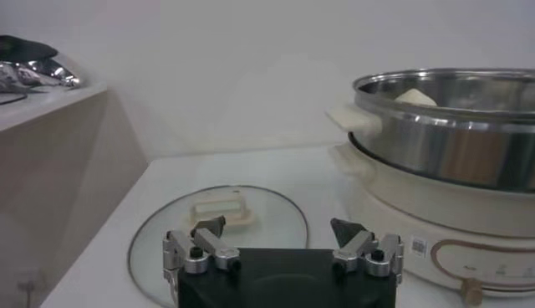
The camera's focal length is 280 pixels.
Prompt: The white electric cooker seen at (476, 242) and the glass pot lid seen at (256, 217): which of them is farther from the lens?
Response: the glass pot lid

